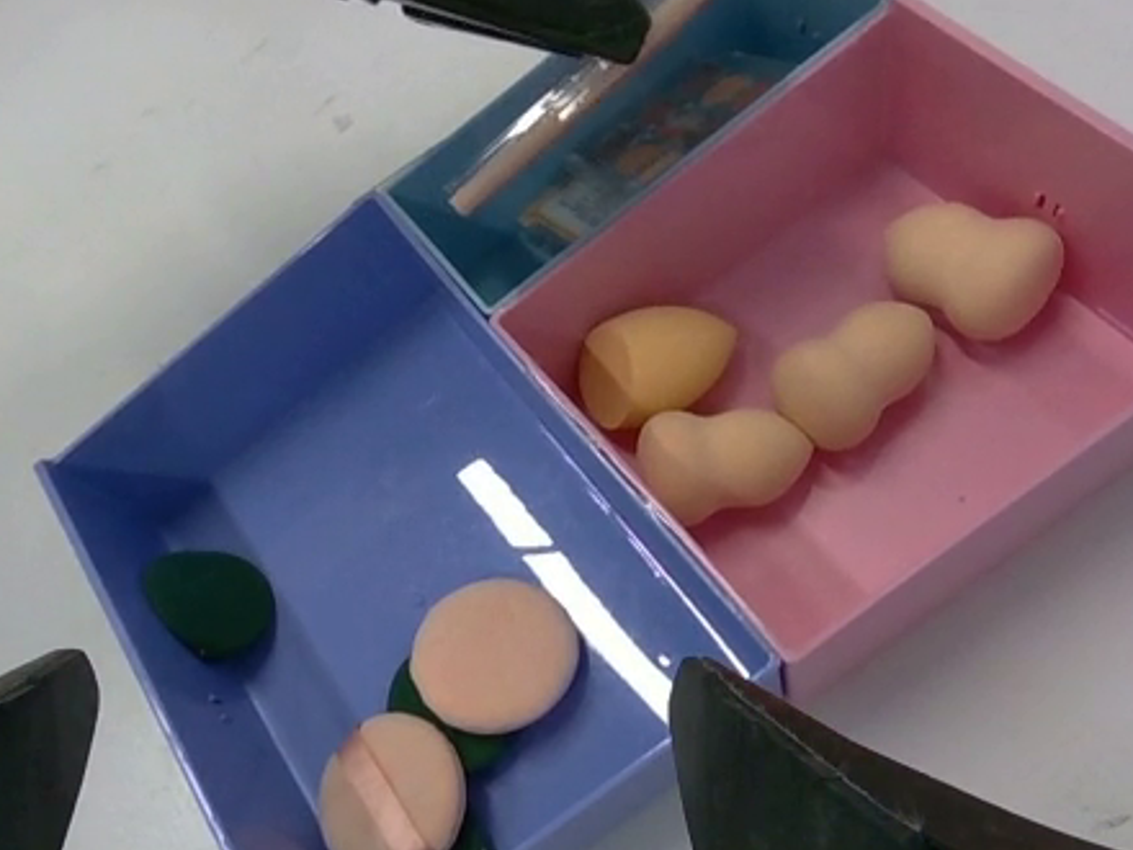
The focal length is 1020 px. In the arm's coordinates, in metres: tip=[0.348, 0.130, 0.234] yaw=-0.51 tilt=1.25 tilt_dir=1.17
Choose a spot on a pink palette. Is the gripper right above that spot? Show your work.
Pink palette: at (912, 117)
Going straight down, the gripper lands at: (580, 802)
Gap right in the image ≈ 0.124 m
Gap up in the image ≈ 0.229 m
Image right, in the arm's axes = (cos(yaw), sin(yaw)) = (cos(-0.51), sin(-0.51)) = (0.873, -0.488)
Image up, in the arm's axes = (-sin(yaw), cos(yaw)) = (0.488, 0.873)
Move = gap right × image right + gap up × image up = 0.124 × (0.873, -0.488) + 0.229 × (0.488, 0.873) = (0.220, 0.139) m
Target = tip + move = (0.348, 0.130) + (0.220, 0.139) = (0.568, 0.269) m
Distance to move = √(0.220² + 0.139²) = 0.260 m
Lined up (within 0.02 m)? 0.260 ≥ 0.02, so no
